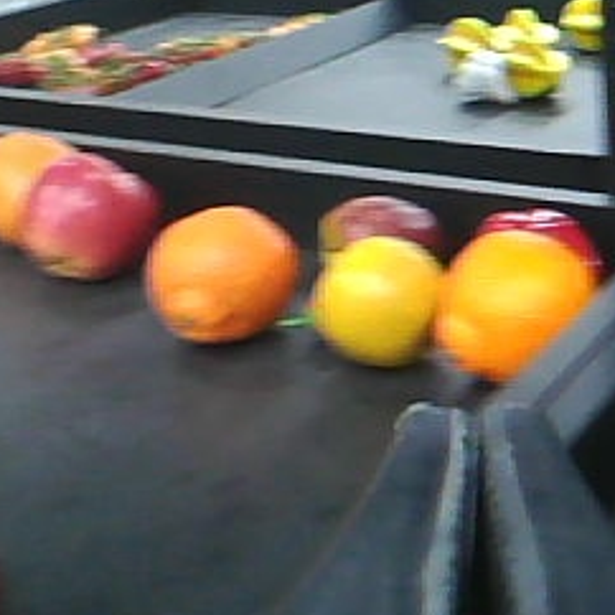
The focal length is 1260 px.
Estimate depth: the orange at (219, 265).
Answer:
Around 81.5 centimeters
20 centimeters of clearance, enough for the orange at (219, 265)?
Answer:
Yes
